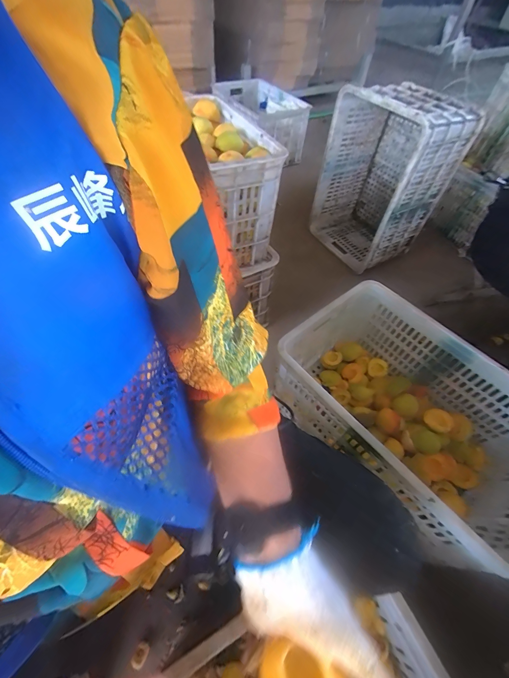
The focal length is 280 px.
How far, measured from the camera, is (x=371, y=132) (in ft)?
3.550

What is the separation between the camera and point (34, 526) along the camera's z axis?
0.157 metres

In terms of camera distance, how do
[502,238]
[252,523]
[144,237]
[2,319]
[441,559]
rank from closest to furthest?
1. [2,319]
2. [144,237]
3. [252,523]
4. [441,559]
5. [502,238]

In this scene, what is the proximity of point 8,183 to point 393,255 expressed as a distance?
1266mm

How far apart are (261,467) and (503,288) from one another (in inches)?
36.29

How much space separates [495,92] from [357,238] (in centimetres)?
87.3

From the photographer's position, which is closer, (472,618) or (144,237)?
(144,237)

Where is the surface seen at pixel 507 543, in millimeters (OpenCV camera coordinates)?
(414, 335, 457)

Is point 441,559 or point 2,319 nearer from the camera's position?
point 2,319

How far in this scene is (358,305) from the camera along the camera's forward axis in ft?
2.572

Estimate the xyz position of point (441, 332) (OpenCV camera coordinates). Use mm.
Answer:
(431, -14, 646)

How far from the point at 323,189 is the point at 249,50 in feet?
4.002

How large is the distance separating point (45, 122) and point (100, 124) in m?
0.019

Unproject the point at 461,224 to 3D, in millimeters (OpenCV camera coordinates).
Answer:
(879, -488, 1188)

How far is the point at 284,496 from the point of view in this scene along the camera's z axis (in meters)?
0.241

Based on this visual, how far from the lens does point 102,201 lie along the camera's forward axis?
12.9 centimetres

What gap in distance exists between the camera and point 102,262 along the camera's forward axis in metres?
0.133

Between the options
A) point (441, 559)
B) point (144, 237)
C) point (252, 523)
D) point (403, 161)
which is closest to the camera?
point (144, 237)

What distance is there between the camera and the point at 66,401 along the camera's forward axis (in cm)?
14.3

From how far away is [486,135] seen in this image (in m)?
1.088

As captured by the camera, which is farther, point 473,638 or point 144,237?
point 473,638

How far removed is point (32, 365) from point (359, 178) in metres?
1.413

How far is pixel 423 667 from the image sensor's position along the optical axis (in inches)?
13.47
